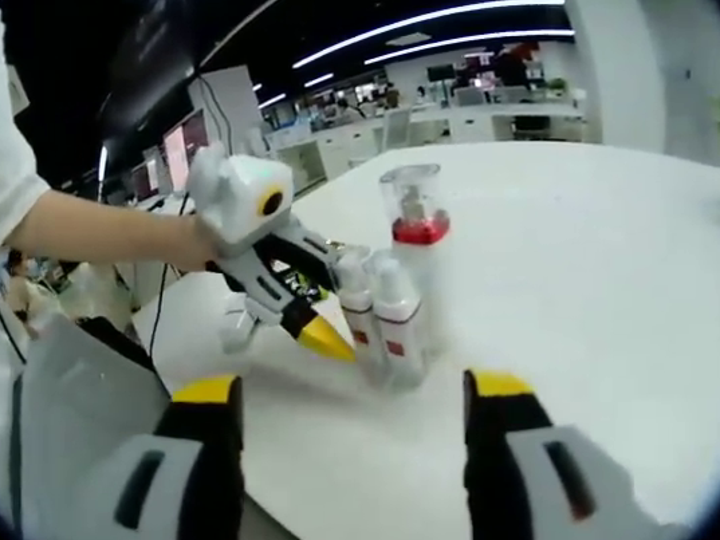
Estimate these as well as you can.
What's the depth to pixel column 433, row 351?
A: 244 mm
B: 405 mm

A: 244 mm

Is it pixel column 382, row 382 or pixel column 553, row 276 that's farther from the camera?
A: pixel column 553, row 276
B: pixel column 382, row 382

A: pixel column 553, row 276

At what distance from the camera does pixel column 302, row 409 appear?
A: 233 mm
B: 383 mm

A: 233 mm

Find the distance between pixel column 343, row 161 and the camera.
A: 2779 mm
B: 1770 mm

A: 2779 mm

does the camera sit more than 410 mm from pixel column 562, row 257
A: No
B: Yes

A: No

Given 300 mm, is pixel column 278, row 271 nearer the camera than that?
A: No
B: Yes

A: No

